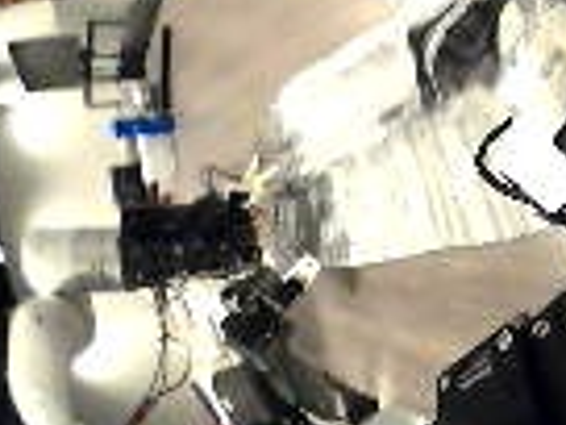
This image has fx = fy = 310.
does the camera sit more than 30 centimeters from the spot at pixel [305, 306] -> Yes.
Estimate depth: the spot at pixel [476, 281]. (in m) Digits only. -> 0.276
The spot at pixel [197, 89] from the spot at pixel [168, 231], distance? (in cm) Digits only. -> 63.9
